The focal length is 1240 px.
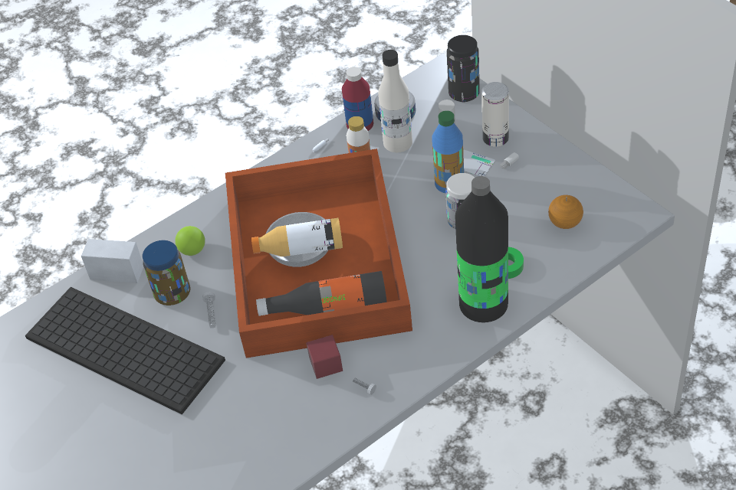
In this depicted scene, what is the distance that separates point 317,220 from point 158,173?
1452 mm

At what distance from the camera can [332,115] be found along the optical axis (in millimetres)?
3725

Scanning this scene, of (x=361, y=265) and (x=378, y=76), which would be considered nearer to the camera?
(x=361, y=265)

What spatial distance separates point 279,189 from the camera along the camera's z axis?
8.001 ft

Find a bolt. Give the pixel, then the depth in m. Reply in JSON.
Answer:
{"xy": [368, 387], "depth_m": 2.113}

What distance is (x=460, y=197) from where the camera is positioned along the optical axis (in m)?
2.281

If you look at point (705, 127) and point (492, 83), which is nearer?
point (705, 127)

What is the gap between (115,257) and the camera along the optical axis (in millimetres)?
2285

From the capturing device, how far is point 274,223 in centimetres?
234.8

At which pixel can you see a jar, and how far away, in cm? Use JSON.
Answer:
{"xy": [165, 272], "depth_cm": 221.6}

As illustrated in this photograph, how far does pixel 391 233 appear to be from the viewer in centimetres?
226.1

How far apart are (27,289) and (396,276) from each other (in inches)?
60.12

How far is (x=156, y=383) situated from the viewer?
7.052ft

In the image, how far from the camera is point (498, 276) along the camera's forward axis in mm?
2118

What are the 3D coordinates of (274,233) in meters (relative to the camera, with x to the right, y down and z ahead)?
(-0.170, -0.020, 2.253)

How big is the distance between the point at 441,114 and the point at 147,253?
60.1 cm

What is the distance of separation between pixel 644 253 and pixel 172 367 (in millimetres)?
1075

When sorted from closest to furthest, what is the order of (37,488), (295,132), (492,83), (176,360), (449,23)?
(37,488) → (176,360) → (492,83) → (295,132) → (449,23)

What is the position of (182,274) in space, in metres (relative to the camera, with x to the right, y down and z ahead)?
(-0.339, 0.054, 2.249)
